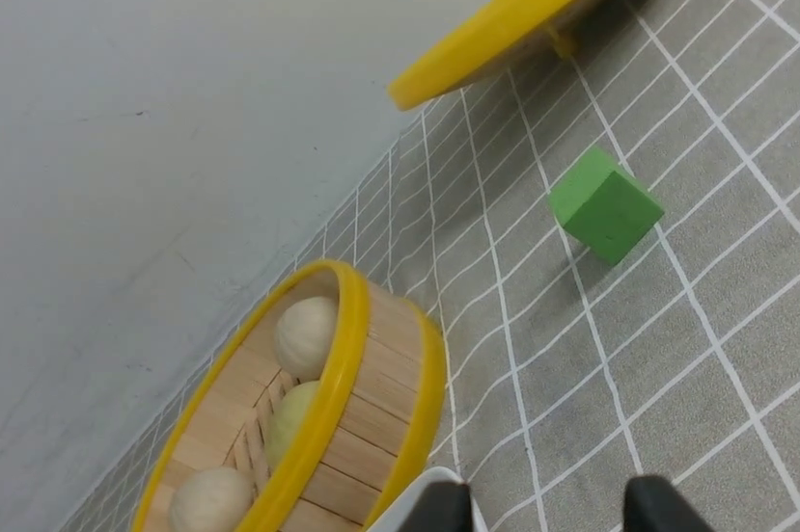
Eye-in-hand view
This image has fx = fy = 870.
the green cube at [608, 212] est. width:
4.6 centimetres
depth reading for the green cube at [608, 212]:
38.6 centimetres
